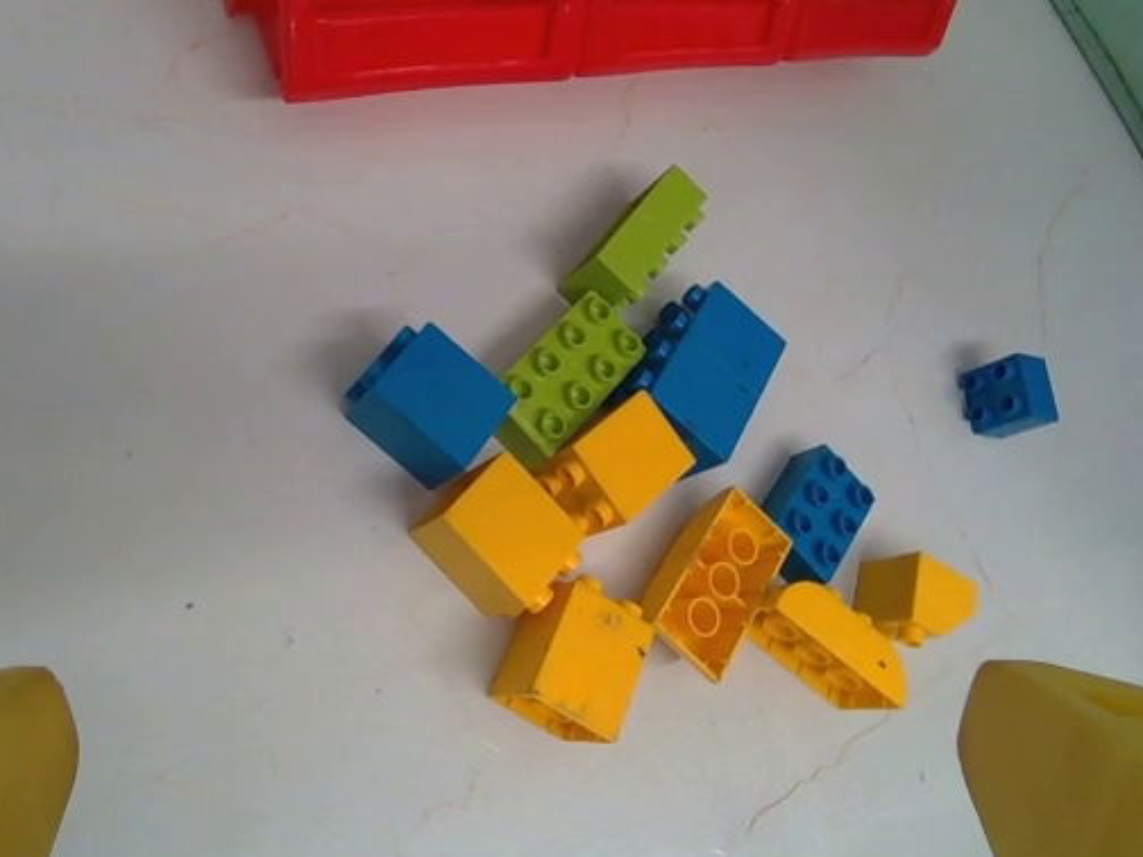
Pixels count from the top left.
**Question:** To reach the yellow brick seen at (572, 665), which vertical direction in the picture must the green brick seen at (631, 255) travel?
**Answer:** down

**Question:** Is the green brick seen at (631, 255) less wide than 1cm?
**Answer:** no

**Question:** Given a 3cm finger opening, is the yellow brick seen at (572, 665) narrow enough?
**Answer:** no

